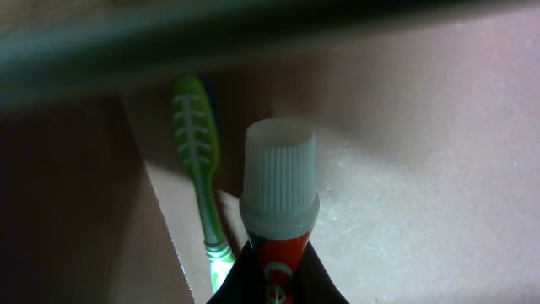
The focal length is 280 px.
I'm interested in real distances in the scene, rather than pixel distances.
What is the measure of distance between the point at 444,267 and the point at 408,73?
0.089 meters

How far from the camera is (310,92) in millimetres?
99

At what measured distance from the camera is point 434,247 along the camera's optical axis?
0.119 metres

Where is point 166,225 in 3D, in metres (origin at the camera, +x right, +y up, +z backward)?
(-0.046, -0.031, -0.118)

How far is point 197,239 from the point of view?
11.9 cm

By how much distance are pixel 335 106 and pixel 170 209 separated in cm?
7.9

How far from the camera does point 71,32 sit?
93 millimetres

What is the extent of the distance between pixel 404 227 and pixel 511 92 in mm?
64

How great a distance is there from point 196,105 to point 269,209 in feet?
0.145

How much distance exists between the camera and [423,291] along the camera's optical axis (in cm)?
12.8

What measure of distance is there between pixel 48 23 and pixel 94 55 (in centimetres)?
1.7

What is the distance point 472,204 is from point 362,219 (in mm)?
45

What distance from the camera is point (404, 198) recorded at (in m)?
0.111

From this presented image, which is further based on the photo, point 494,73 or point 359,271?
point 359,271

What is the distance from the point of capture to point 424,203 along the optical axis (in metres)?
0.112

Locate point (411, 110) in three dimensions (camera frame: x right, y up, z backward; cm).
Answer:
(5.1, 1.5, -9.9)

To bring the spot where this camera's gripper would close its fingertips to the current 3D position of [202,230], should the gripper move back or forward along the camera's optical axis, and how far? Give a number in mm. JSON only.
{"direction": "forward", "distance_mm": 23}

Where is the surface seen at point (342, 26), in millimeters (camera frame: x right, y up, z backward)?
(24, 42, -92)

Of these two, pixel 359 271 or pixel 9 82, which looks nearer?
pixel 9 82

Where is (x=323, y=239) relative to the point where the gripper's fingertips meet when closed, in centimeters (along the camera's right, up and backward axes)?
(2.3, -0.4, -2.3)

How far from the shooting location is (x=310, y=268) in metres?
0.070

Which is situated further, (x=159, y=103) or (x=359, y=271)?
(x=359, y=271)

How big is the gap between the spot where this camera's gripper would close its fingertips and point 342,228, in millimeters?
37

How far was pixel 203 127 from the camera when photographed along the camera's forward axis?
9.7 centimetres

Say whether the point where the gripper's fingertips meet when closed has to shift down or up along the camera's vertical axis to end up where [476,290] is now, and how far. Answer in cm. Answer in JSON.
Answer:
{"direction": "down", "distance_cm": 3.1}
